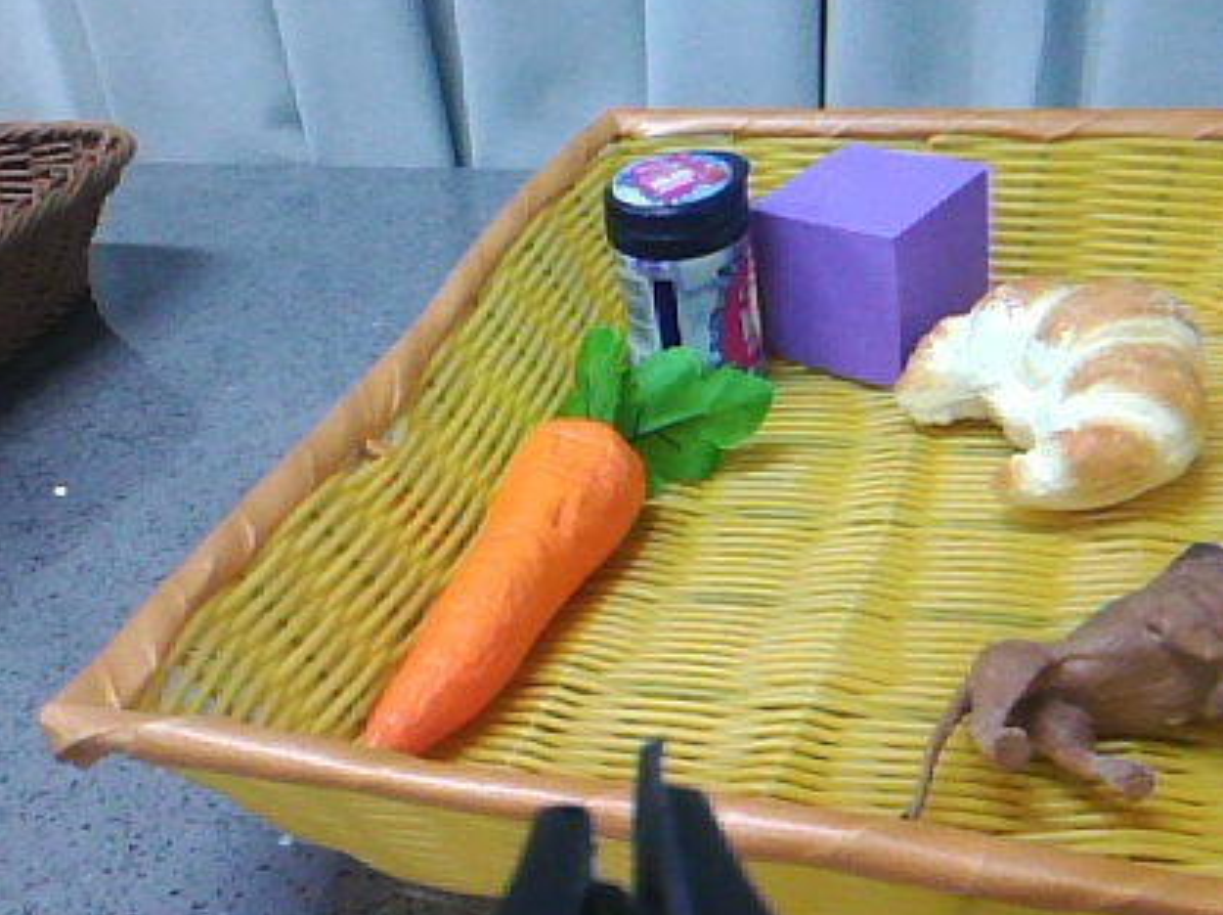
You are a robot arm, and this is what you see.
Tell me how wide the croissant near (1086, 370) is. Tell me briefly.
About 9.8 centimeters.
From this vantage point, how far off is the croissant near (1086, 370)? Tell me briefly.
Somewhere near 43.1 centimeters.
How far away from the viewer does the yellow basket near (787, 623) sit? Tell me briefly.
Roughly 40.4 centimeters.
